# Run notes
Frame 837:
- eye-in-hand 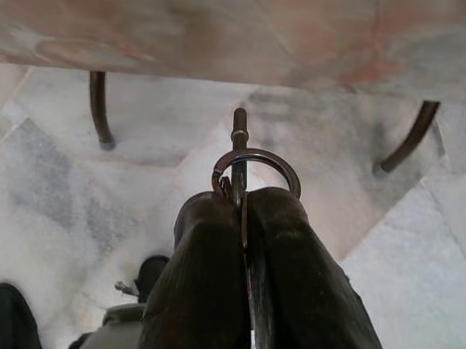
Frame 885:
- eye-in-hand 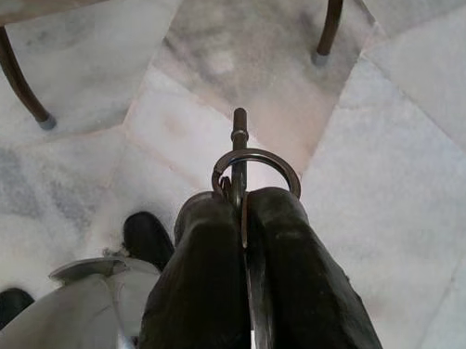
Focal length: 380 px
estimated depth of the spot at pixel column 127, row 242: 62 centimeters
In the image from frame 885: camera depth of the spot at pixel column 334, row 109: 67 centimeters
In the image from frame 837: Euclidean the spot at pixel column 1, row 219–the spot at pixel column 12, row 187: 6 centimeters
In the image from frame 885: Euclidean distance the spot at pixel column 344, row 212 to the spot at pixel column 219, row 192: 62 centimeters
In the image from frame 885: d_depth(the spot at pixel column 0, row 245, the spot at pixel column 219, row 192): 51 centimeters
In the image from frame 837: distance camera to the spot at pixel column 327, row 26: 27 centimeters
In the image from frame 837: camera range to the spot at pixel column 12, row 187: 62 centimeters
